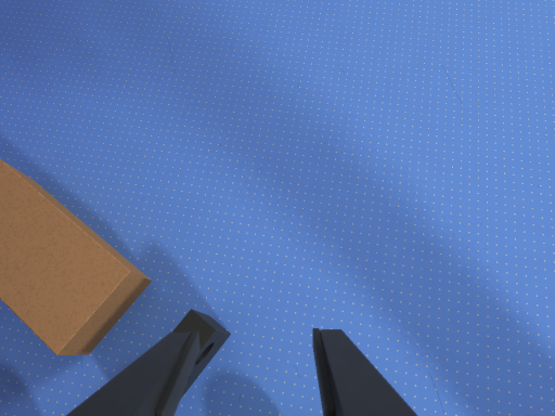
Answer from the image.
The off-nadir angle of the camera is 20 deg.
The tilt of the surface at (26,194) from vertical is 90 deg.
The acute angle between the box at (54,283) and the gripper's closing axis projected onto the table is 39 deg.
